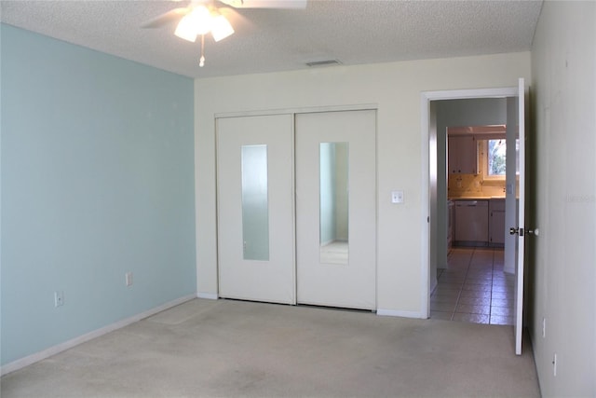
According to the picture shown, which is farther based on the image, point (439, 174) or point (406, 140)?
point (439, 174)

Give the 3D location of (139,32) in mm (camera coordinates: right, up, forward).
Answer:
(-1146, 1203, 3576)

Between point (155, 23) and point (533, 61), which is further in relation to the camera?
point (533, 61)

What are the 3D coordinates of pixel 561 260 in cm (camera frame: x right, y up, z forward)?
(122, -28, 229)

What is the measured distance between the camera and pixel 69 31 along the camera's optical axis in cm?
353

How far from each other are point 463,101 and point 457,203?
8.25 ft

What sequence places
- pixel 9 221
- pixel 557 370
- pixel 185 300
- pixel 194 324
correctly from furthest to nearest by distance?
pixel 185 300
pixel 194 324
pixel 9 221
pixel 557 370

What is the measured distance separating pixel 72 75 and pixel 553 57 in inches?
131

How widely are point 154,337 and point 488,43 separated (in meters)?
3.57

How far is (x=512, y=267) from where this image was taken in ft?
21.9

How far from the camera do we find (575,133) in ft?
6.30

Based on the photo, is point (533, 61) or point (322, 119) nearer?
point (533, 61)

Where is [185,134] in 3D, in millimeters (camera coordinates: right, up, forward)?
(-1176, 673, 5191)

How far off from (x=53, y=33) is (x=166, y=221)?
2.00 meters

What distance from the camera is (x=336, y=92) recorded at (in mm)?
4750

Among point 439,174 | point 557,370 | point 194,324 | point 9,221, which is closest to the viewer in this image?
point 557,370

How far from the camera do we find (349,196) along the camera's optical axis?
15.8ft

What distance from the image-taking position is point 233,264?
208 inches

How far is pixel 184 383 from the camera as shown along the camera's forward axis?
3131 mm

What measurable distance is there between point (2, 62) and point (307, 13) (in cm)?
206

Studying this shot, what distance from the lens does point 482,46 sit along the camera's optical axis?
3.99 meters

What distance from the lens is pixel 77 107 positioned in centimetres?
388

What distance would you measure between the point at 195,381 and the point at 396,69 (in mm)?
3144
